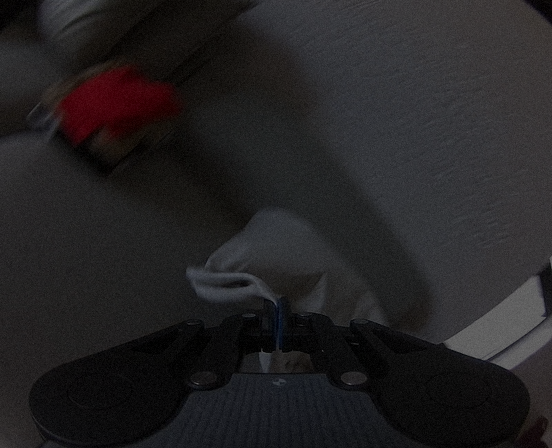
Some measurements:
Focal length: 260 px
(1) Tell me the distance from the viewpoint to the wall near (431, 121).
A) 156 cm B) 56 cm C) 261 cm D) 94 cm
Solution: B) 56 cm
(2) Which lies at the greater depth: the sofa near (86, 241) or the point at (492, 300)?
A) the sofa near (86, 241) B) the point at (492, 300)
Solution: B) the point at (492, 300)
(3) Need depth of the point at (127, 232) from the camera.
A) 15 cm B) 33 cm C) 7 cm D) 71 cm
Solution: B) 33 cm
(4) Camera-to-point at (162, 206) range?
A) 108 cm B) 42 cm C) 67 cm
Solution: B) 42 cm
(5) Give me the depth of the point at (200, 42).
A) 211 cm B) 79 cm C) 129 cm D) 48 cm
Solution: D) 48 cm
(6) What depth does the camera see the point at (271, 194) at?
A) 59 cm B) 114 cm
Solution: A) 59 cm
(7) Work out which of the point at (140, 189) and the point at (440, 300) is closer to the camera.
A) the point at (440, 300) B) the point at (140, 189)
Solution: B) the point at (140, 189)
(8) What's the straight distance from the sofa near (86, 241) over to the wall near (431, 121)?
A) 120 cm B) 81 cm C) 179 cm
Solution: B) 81 cm
